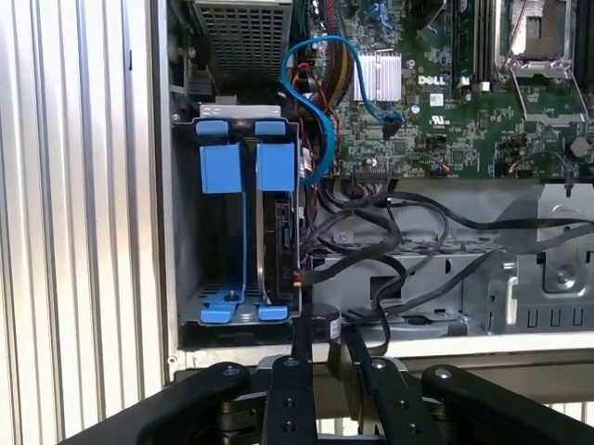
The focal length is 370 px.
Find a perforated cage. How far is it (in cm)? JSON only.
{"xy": [246, 31], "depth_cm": 22.4}
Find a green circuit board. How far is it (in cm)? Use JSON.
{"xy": [475, 130], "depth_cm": 36.2}
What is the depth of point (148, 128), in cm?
33.9
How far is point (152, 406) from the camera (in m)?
0.09
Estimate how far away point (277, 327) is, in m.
0.21
